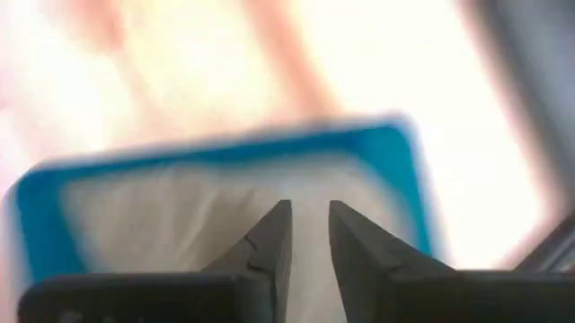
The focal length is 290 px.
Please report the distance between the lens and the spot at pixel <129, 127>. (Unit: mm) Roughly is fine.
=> The camera is 221 millimeters from the spot at pixel <129, 127>.
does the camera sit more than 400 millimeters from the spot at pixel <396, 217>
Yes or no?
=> No.
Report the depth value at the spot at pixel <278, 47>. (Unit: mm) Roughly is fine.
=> 263 millimeters, roughly.
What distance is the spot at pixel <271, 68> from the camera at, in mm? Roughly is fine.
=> That's 259 millimeters.
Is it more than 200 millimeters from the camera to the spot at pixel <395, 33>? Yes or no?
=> Yes.
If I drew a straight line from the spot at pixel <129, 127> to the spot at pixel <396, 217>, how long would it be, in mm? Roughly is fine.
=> They're about 244 millimeters apart.
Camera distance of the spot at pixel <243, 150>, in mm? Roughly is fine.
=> 243 millimeters or so.
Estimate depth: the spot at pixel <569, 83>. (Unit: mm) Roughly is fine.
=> The depth is 365 millimeters.
